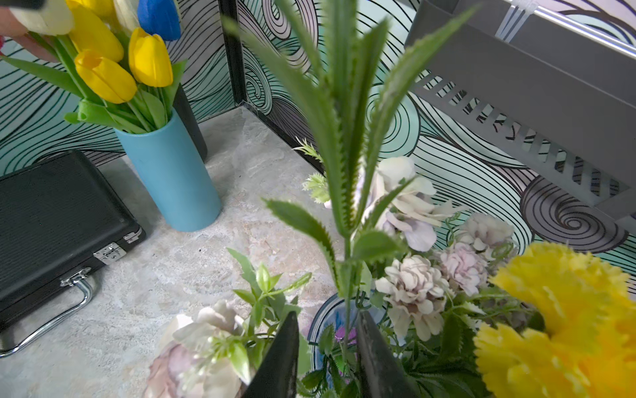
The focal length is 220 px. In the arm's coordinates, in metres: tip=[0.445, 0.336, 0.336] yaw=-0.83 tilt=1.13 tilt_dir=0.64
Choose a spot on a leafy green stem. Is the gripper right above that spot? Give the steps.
Leafy green stem: at (343, 173)
Spot straight below the gripper: (281, 366)
Gap right in the image ≈ -0.007 m, after correcting for the viewing angle (in raw pixels, the point is right of the landing spot)
Gap up in the image ≈ 0.027 m
Image right, in the arm's axes = (cos(yaw), sin(yaw)) = (cos(-0.83), sin(-0.83)) = (0.675, -0.738)
Image up, in the arm's axes = (-sin(yaw), cos(yaw)) = (0.738, 0.675)
Move = gap right · image right + gap up · image up = -0.007 · (0.675, -0.738) + 0.027 · (0.738, 0.675) = (0.015, 0.023) m
Goal = tip + move = (0.445, 0.336) + (0.015, 0.023) = (0.460, 0.359) m
Length of the move = √(0.015² + 0.023²) = 0.027 m
Lined up (within 0.02 m)? 0.027 ≥ 0.02, so no
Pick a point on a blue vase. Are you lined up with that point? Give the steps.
Blue vase: at (168, 173)
Spot straight below the gripper: (281, 366)
Gap right in the image ≈ -0.198 m
Gap up in the image ≈ 0.204 m
Image right, in the arm's axes = (cos(yaw), sin(yaw)) = (cos(-0.83), sin(-0.83)) = (0.675, -0.738)
Image up, in the arm's axes = (-sin(yaw), cos(yaw)) = (0.738, 0.675)
Move = gap right · image right + gap up · image up = -0.198 · (0.675, -0.738) + 0.204 · (0.738, 0.675) = (0.017, 0.284) m
Goal = tip + move = (0.445, 0.336) + (0.017, 0.284) = (0.462, 0.620) m
Length of the move = √(0.017² + 0.284²) = 0.285 m
Lined up (within 0.02 m)? 0.285 ≥ 0.02, so no
